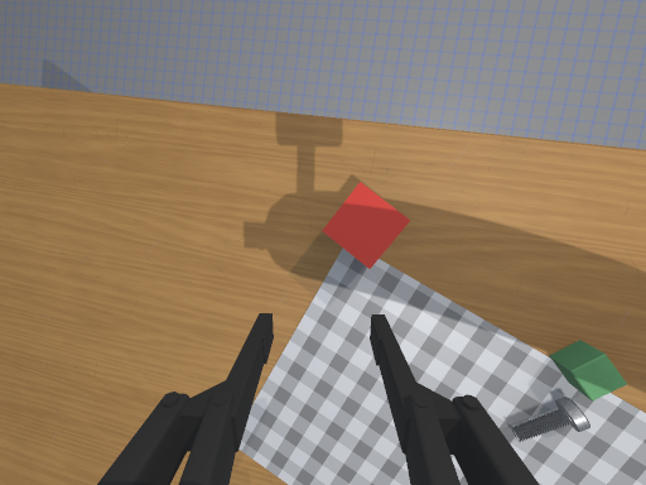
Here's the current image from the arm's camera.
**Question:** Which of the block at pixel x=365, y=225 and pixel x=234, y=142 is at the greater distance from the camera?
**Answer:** Pixel x=234, y=142

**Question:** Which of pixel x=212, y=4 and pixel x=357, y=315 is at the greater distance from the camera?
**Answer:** Pixel x=212, y=4

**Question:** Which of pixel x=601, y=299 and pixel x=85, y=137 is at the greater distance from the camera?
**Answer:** Pixel x=85, y=137

